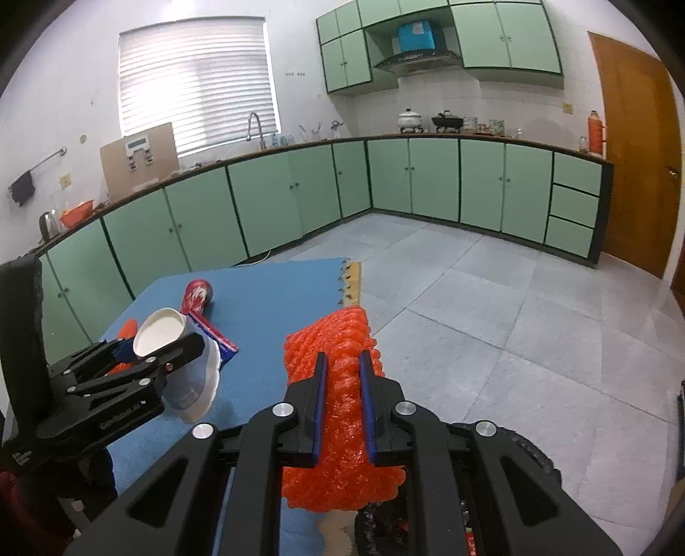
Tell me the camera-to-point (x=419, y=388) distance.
0.82 m

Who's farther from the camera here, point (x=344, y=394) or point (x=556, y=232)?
point (x=556, y=232)

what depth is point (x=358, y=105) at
2.57 m

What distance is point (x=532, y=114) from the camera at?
1.39 m

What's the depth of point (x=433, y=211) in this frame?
2.08 m

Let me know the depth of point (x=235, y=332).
0.37 m

